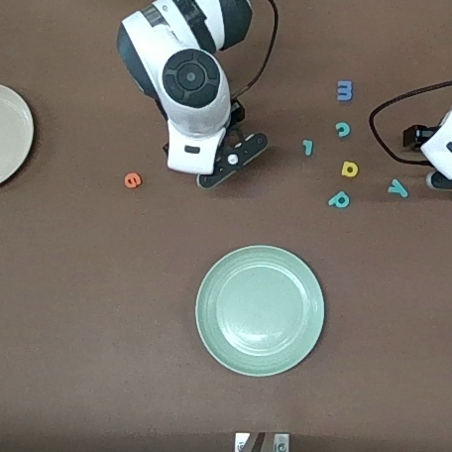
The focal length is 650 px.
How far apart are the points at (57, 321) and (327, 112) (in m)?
0.566
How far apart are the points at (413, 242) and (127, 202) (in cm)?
48.2
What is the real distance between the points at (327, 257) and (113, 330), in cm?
36.1
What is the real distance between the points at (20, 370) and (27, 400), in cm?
4.7
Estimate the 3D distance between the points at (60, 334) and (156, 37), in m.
0.520
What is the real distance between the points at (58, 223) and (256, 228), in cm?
32.9
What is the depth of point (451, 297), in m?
1.038
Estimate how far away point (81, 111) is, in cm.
114.3
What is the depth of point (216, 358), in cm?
99.4
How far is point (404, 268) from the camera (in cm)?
105.4
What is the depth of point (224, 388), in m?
0.996
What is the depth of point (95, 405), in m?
0.987
